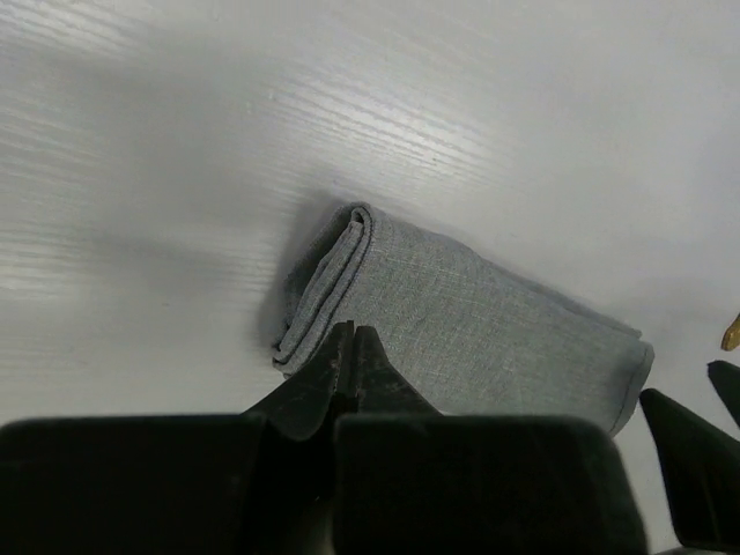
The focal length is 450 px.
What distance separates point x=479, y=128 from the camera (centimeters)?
Approximately 21.2 cm.
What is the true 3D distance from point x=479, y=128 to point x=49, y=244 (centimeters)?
Approximately 18.2 cm.
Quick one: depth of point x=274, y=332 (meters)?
Somewhere near 0.206 m.
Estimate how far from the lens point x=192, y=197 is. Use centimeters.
Close to 17.1 cm.
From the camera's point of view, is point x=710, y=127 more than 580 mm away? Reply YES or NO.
NO
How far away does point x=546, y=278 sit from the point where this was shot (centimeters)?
27.0 cm, roughly.
